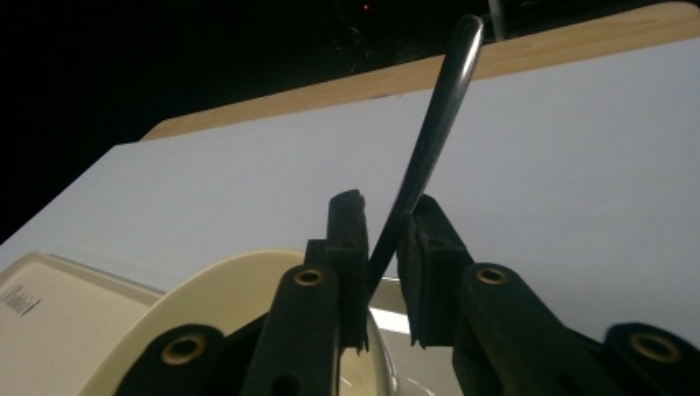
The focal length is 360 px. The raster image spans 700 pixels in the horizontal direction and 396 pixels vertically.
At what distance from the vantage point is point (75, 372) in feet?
0.810

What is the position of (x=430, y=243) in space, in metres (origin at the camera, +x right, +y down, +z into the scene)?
(0.017, 0.009, 0.076)

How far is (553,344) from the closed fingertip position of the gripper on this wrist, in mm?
65

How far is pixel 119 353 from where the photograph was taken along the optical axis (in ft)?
0.449

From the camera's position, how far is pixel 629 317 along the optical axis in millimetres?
131

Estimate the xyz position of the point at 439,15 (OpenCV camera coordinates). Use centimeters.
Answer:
(42.4, -85.1, 165.2)

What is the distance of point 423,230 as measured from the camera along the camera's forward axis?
8.2 cm

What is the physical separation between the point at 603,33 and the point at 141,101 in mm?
1243

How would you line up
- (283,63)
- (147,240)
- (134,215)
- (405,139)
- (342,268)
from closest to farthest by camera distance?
(342,268), (405,139), (147,240), (134,215), (283,63)

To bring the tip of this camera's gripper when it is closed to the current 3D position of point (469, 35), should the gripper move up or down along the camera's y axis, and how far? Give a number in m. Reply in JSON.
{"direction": "up", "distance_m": 0.043}

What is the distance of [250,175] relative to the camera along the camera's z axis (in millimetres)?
342

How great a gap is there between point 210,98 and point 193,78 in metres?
0.089

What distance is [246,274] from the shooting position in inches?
5.69

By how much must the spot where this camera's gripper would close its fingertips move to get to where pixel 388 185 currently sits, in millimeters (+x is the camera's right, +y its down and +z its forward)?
(18, -17, 131)

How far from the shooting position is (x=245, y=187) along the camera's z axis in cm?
33.1

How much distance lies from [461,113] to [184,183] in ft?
0.990

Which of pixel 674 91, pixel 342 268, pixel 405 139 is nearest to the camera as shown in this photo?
pixel 342 268

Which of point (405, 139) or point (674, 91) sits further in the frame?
point (405, 139)

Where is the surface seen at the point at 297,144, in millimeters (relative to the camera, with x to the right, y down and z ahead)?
(-48, -53, 344)

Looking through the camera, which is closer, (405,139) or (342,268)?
(342,268)

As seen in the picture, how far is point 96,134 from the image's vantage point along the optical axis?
1.029 m

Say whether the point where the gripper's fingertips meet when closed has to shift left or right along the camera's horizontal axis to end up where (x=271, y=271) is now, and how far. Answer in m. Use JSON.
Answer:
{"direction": "left", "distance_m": 0.039}

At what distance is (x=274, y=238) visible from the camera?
25.8 cm

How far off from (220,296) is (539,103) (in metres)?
0.224

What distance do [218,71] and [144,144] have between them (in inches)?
36.81

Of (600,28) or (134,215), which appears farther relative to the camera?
(134,215)

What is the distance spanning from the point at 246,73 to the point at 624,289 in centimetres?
156.6
